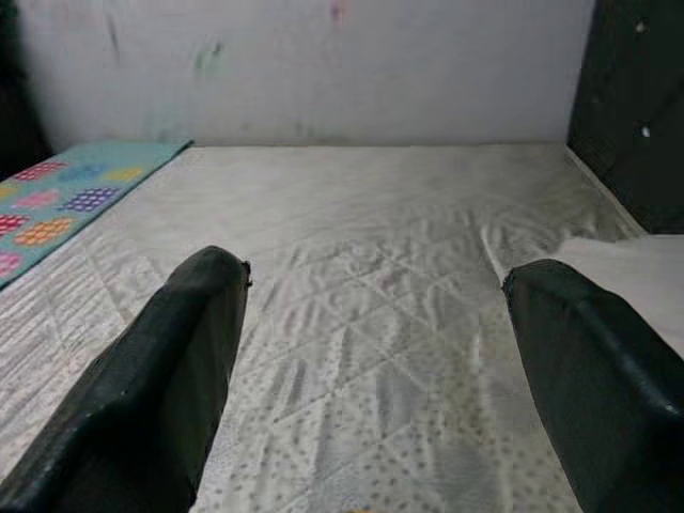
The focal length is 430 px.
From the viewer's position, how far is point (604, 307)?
74mm

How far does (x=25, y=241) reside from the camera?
1.014 m

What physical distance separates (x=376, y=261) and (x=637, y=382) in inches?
31.04

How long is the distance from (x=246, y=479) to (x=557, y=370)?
49.6 centimetres

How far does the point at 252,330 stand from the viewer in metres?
0.703

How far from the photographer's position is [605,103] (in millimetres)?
1053

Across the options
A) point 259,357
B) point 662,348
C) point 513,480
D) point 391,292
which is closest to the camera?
point 662,348

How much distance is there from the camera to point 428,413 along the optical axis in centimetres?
55.5

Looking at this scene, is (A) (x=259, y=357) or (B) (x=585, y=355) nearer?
(B) (x=585, y=355)

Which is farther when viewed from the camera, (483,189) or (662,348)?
(483,189)

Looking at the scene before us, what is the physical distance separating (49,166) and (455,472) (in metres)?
1.508

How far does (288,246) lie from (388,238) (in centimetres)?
21.1

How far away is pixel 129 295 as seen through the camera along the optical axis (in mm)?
806

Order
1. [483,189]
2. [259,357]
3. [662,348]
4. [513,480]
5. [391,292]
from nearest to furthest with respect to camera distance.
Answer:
[662,348] → [513,480] → [259,357] → [391,292] → [483,189]

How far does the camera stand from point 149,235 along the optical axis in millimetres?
998

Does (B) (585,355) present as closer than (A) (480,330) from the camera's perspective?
Yes

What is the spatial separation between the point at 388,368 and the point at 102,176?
111.2 centimetres

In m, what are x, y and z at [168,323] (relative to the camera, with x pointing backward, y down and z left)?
(-0.068, 0.011, 0.027)

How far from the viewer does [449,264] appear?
0.825 m

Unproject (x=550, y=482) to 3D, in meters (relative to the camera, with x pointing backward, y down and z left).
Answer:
(-0.474, 0.251, -0.229)

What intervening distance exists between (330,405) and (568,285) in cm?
52.9

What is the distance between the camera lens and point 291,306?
750mm

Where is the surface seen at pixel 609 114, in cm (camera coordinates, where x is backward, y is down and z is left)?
(-103.3, -32.6, -63.9)
